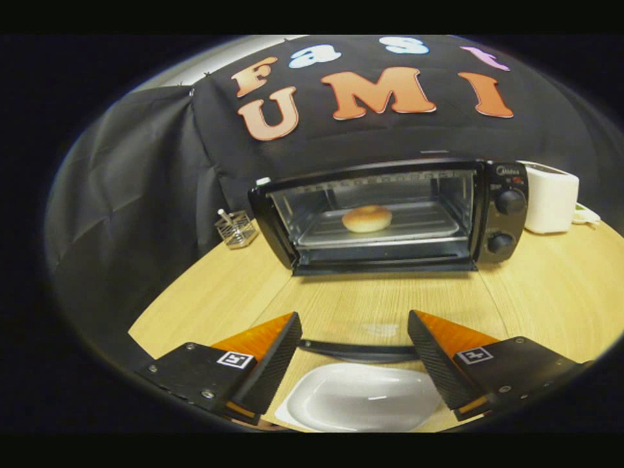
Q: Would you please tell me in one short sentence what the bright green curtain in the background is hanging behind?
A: The curtain in the background is actually black rather than green, and it hangs behind the table.
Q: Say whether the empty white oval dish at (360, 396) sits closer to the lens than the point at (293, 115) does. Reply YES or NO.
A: YES
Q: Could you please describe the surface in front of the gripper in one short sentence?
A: It is a light wood-coloured tabletop.
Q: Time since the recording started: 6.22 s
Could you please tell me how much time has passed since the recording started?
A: 6.22 s
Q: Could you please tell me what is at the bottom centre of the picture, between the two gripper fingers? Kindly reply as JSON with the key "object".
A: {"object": "white dish"}
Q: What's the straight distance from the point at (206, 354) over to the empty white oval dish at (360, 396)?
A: 0.155 m
